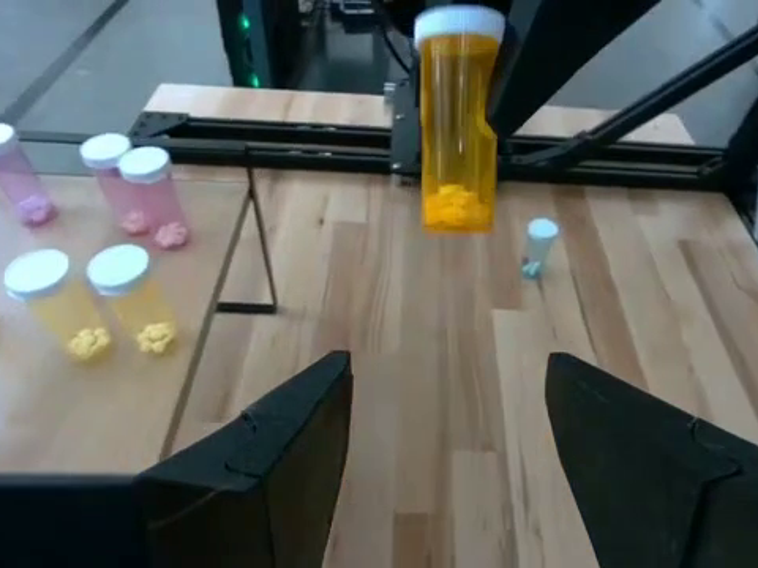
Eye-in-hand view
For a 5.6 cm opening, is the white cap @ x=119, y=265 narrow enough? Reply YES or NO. YES.
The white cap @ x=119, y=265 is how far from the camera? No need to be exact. 24 cm.
